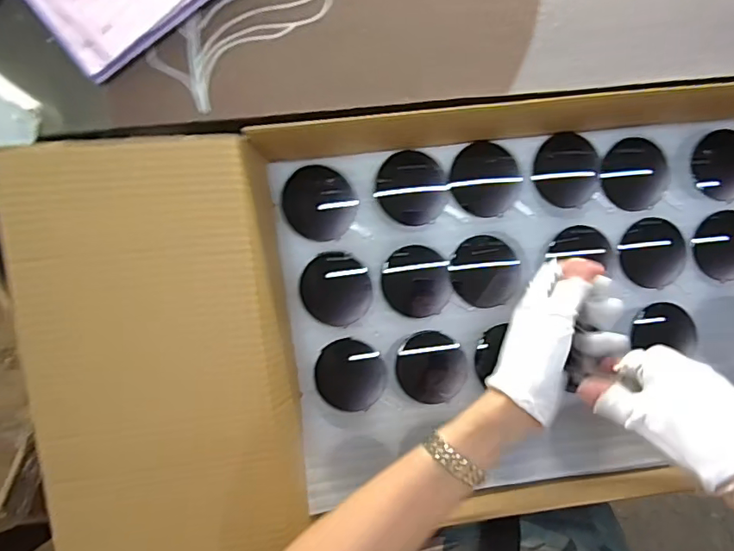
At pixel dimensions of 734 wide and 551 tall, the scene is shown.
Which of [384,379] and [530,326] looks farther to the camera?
[384,379]

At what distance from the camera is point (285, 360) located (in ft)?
1.413

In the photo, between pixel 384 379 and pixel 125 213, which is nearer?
pixel 125 213

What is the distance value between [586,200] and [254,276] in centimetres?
29.5

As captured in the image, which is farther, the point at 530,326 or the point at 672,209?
the point at 672,209

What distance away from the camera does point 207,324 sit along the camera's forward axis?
0.403 m

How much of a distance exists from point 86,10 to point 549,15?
13.10 inches

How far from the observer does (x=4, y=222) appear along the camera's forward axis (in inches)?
15.62

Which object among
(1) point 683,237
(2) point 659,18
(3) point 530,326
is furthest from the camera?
(1) point 683,237

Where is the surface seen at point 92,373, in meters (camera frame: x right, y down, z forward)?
(-0.189, 0.073, 0.399)

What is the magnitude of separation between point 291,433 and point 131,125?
10.39 inches

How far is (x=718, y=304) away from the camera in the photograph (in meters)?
0.440

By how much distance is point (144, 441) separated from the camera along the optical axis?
0.399m

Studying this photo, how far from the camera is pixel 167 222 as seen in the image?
0.408 m

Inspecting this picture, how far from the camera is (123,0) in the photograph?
42.5 centimetres

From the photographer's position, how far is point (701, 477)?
0.290 meters

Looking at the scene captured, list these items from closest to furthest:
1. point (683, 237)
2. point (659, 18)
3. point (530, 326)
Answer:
point (530, 326) → point (659, 18) → point (683, 237)

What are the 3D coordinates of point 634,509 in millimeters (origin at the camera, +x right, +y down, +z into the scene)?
(677, 594, 1164)

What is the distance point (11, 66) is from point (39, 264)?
0.488 feet

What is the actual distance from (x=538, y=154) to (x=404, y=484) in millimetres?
306

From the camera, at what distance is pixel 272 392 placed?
1.306 ft

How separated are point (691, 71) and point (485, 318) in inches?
10.39

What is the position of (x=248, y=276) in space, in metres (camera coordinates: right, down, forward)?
(-0.083, 0.004, 0.402)
